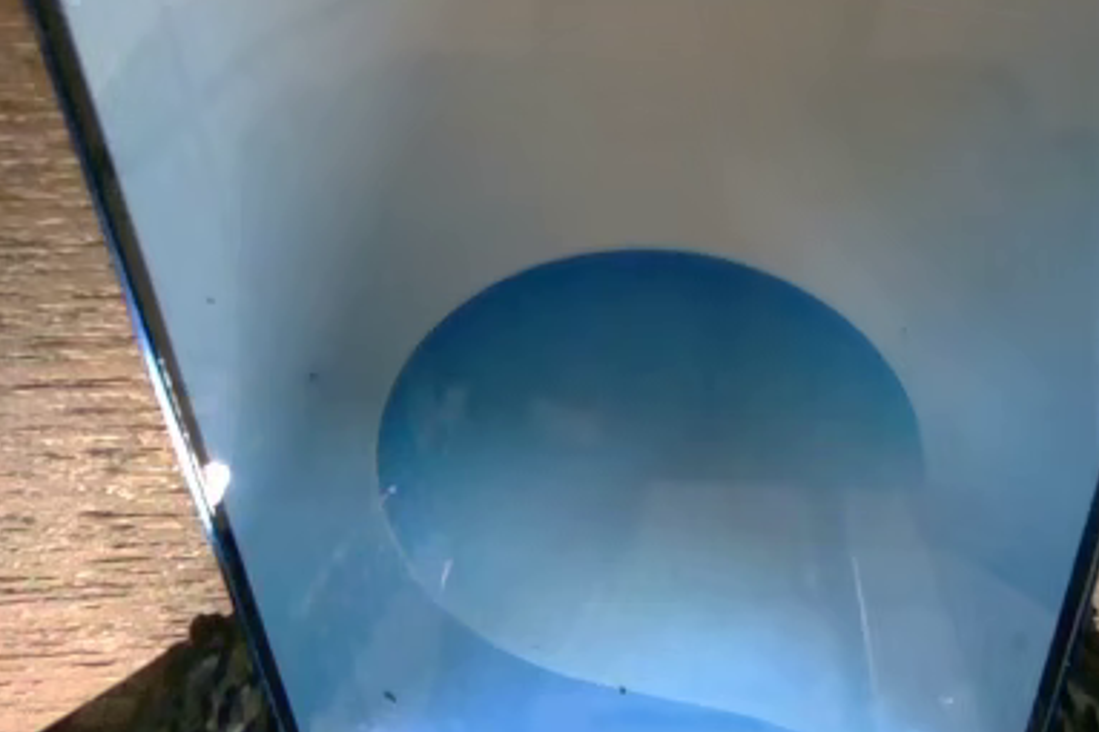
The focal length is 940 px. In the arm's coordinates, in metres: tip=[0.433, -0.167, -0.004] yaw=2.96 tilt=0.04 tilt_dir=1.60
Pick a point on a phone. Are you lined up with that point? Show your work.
Phone: pixel (655, 147)
Going straight down, the gripper lands at: (669, 670)
Gap right in the image ≈ -0.001 m
Gap up in the image ≈ 0.058 m
Image right, in the arm's axes = (cos(yaw), sin(yaw)) = (cos(2.96), sin(2.96)) = (-0.984, 0.181)
Image up, in the arm's axes = (-sin(yaw), cos(yaw)) = (-0.181, -0.984)
Move = gap right × image right + gap up × image up = -0.001 × (-0.984, 0.181) + 0.058 × (-0.181, -0.984) = (-0.010, -0.057) m
Goal = tip + move = (0.433, -0.167) + (-0.010, -0.057) = (0.423, -0.224) m
Distance to move = √((-0.010)² + (-0.057)²) = 0.058 m
Lined up (within 0.02 m)? 0.058 ≥ 0.02, so no
